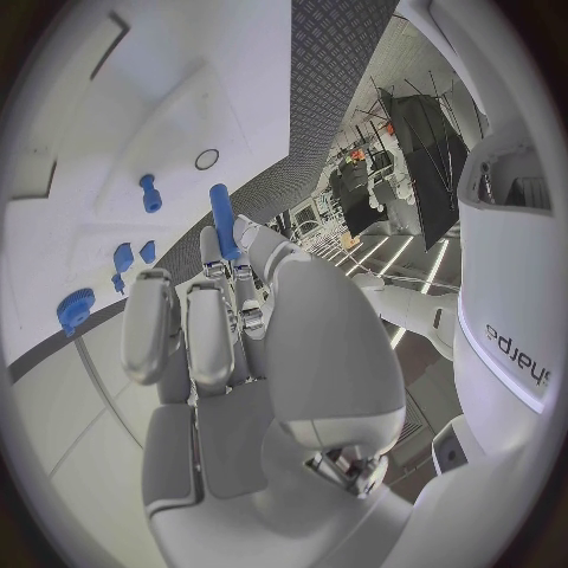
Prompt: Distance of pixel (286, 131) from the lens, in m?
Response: 0.149 m, roughly.

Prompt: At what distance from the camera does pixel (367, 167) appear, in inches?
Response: The camera is 60.7 in from pixel (367, 167).

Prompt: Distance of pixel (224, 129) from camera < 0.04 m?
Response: No.

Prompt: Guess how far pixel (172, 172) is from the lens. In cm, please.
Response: Roughly 9.5 cm from the viewpoint.

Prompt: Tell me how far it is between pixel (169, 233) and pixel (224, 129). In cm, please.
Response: Just about 14.1 cm.

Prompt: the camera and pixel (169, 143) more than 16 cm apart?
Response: No.

